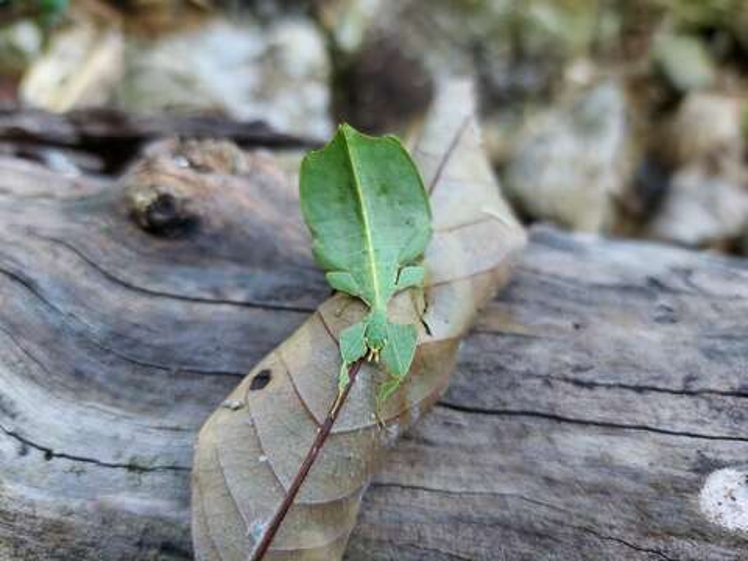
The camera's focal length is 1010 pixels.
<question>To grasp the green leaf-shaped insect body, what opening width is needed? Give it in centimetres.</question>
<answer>2.9 centimetres</answer>
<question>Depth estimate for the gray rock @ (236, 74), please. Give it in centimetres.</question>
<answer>54.8 centimetres</answer>
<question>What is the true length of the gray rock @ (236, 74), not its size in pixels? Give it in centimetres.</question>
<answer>10.9 centimetres</answer>
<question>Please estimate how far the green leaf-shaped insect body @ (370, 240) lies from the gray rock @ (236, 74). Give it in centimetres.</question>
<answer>31.8 centimetres</answer>
